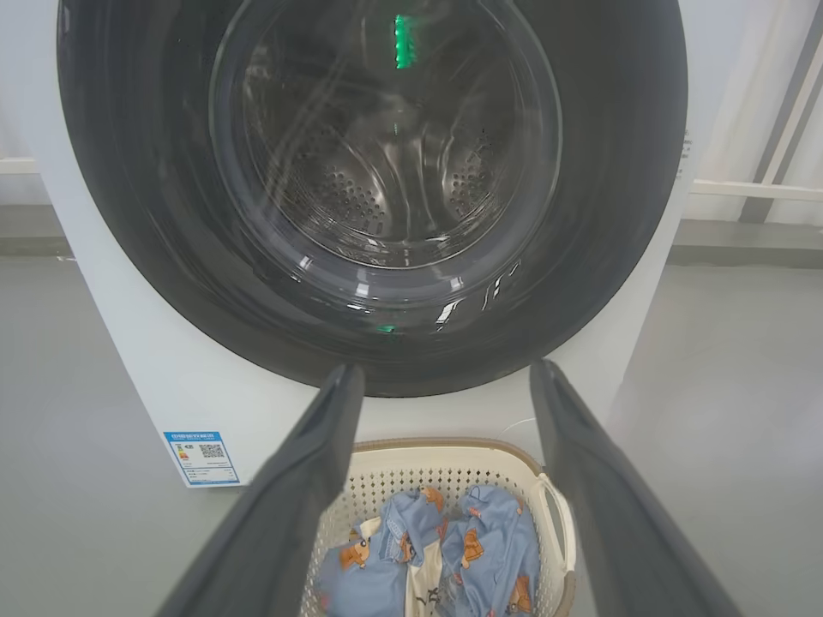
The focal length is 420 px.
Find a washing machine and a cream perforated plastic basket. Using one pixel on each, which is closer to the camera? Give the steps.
Washing machine: pixel (369, 182), depth ≈ 42.4 cm
Cream perforated plastic basket: pixel (395, 465), depth ≈ 52.6 cm
Comparison: 42.4 < 52.6
Answer: washing machine
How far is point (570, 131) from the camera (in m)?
0.366
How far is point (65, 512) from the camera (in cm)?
54.0
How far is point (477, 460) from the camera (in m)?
0.529
